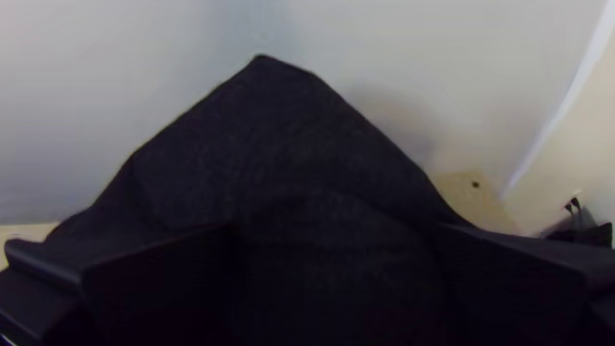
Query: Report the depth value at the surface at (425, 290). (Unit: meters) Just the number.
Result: 0.094
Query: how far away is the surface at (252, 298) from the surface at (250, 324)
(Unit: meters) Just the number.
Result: 0.009
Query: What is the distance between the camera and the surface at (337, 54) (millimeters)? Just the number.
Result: 255
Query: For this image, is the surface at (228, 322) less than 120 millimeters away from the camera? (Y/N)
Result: Y.
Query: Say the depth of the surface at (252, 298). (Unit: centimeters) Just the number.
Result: 9.8
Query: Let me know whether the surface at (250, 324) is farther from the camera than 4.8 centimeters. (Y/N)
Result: Y.
